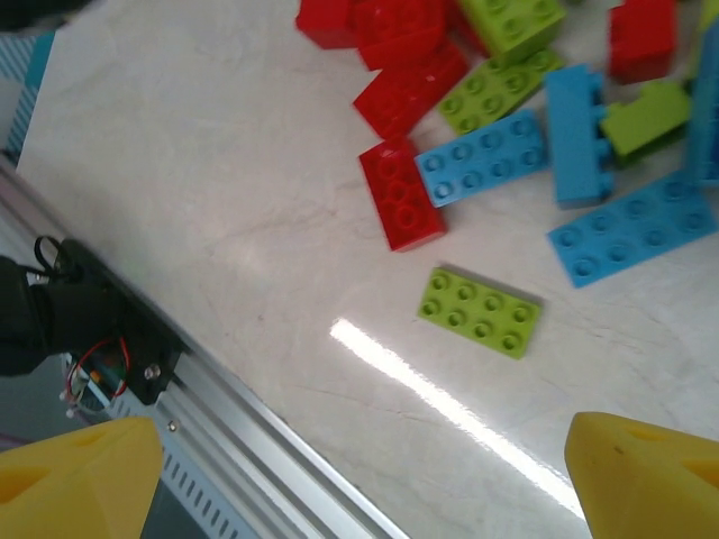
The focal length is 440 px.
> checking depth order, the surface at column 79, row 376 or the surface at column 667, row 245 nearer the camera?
The surface at column 667, row 245, it seems.
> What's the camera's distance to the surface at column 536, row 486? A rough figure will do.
It's about 0.24 m away.
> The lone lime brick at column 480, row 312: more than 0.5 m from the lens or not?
Nope
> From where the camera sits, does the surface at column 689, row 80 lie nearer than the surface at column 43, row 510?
Nope
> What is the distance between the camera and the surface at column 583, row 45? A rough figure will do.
I'd say 0.23 m.
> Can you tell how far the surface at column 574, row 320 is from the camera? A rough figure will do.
0.23 m.
